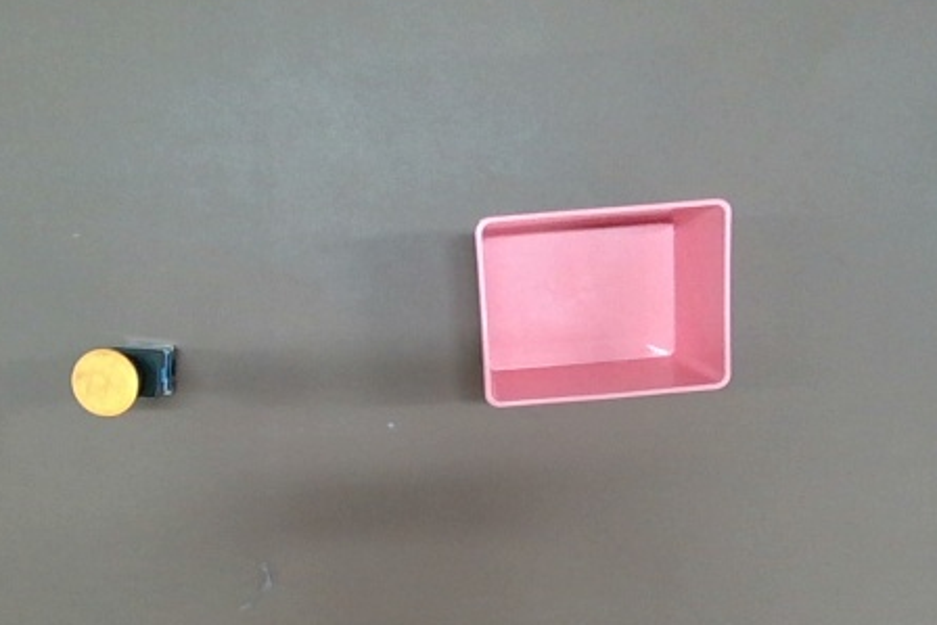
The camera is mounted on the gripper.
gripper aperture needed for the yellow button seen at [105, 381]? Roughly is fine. approx. 4 cm
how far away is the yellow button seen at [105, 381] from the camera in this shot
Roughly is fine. approx. 46 cm
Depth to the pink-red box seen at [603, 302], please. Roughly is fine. approx. 53 cm
